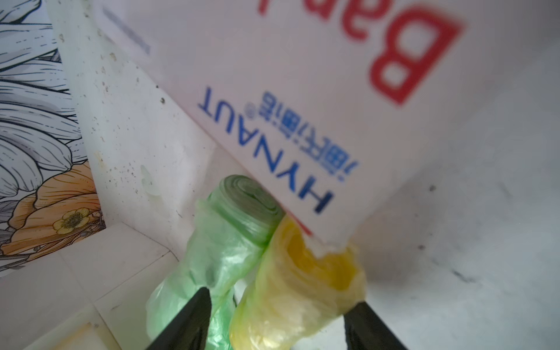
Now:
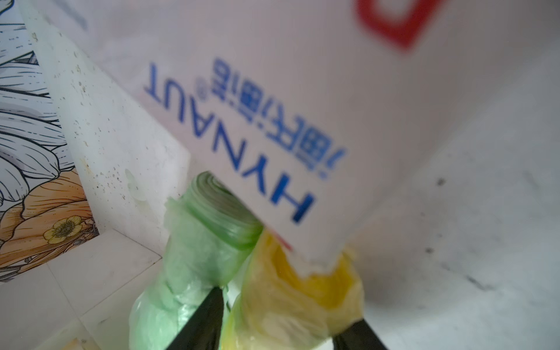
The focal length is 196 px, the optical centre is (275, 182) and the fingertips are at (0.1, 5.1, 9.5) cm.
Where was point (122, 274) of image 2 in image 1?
[133, 264]
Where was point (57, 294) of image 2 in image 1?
[70, 280]
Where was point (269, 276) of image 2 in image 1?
[285, 265]
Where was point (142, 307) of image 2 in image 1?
[163, 296]
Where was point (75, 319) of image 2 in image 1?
[89, 304]
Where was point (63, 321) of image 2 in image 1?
[78, 306]
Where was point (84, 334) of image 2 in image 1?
[97, 319]
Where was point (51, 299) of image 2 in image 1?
[64, 284]
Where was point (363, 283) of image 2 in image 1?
[366, 273]
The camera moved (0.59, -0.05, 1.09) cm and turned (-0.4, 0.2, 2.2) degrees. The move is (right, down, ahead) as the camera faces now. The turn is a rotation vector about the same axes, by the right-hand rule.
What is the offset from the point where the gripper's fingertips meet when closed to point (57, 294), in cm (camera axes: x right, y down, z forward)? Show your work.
Same point in image 1: (70, 280)
Lens distortion: small
Without the rotation = (70, 280) rotated by (0.4, -0.2, -2.2) degrees = (73, 286)
Disparity in x = 73 − 57 = 16 px
Pixels from centre = 73 − 275 = -202 px
Depth = (focal length × move right − pixels from centre × move ahead) / disparity = (196 × 0.59 − (-202) × 1.09) / 16 = (115.64 − (-220.18)) / 16 = 335.82 / 16 = 21.0 cm
Right of the camera ≈ -23.4 cm
Down from the camera ≈ 11.2 cm
Offset = (right, down, depth) − fingertips = (-23.4, 11.2, 21.0) − (0.1, 5.1, 9.5) = (-23.5, 6.1, 11.5) cm
Between the fingers? no
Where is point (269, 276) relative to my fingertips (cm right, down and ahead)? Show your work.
Same point in image 1: (285, 265)
Lens distortion: small
Without the rotation = (285, 265) rotated by (0.4, -0.2, -2.2) degrees = (287, 263)
Disparity in x = 287 − 269 = 18 px
Pixels from centre = 287 − 275 = 12 px
Depth = (focal length × move right − pixels from centre × move ahead) / disparity = (196 × 0.59 − 12 × 1.09) / 18 = (115.64 − 13.08) / 18 = 102.56 / 18 = 5.7 cm
Right of the camera = (x − centre x) × depth / focal length = (269 − 275) × 5.7 / 196 = -0.2 cm
Down from the camera = (y − centre y) × depth / focal length = (276 − 182) × 5.7 / 196 = 2.7 cm
Offset = (right, down, depth) − fingertips = (-0.2, 2.7, 5.7) − (0.1, 5.1, 9.5) = (-0.3, -2.4, -3.8) cm
Between the fingers? no
